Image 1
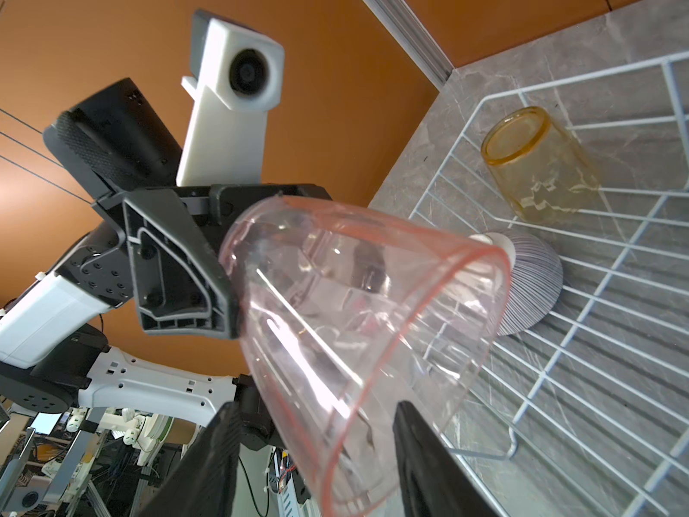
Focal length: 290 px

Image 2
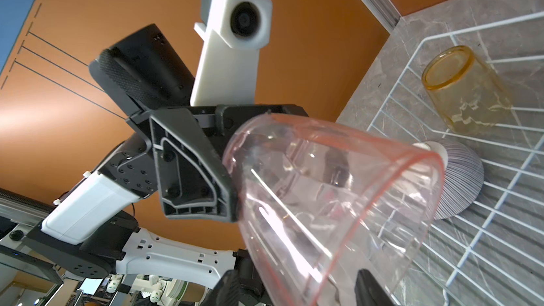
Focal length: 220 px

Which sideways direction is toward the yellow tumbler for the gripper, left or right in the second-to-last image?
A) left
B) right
B)
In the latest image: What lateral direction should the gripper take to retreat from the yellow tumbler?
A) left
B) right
A)
